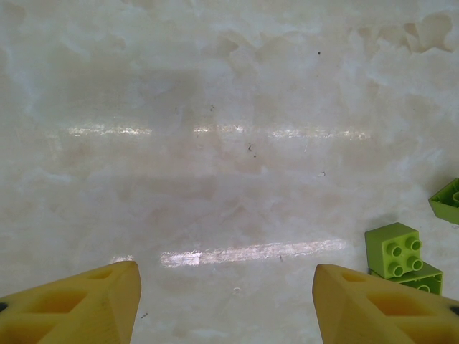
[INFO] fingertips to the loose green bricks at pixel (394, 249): 7 inches
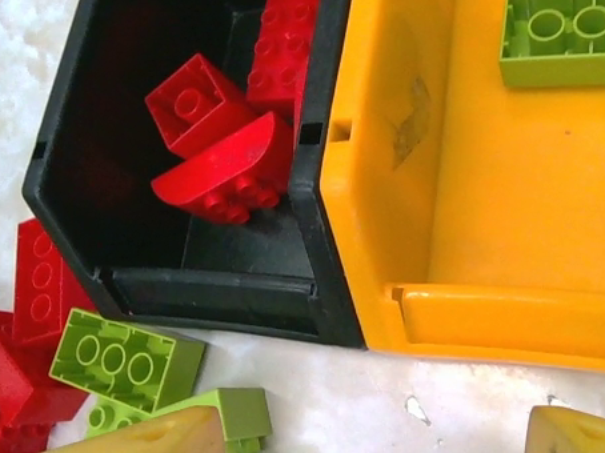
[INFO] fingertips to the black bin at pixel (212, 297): 5 inches
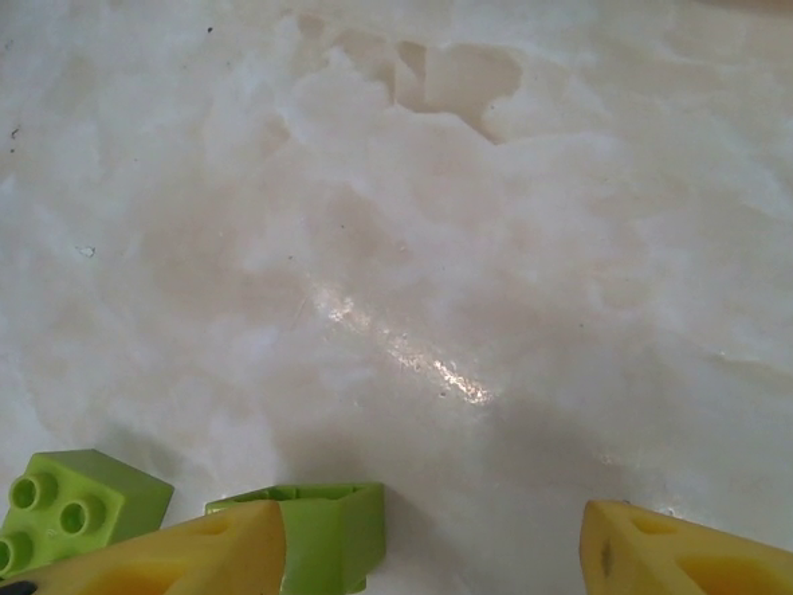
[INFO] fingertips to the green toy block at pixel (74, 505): 4 inches
